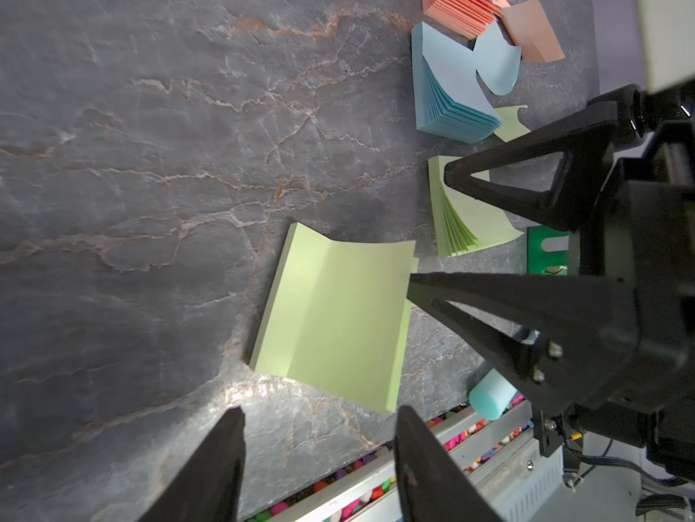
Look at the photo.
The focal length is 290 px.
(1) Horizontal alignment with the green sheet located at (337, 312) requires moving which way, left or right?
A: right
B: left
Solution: A
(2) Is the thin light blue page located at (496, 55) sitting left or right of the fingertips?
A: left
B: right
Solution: B
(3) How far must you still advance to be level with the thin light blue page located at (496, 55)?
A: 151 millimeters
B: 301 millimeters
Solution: B
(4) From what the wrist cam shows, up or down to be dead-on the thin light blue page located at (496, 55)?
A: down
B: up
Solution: B
